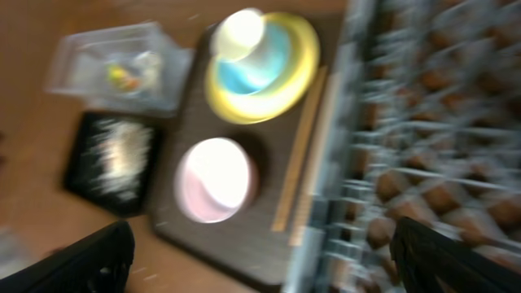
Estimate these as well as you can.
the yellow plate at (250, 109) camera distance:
42.4 centimeters
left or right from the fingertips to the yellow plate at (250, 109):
Left
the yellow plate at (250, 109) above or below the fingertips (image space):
Above
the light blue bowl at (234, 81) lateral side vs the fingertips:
Left
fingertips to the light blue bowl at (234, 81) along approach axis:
33.8 centimeters
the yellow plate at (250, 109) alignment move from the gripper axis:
Left: 1.5 centimeters / down: 5.3 centimeters
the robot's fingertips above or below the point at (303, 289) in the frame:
Above
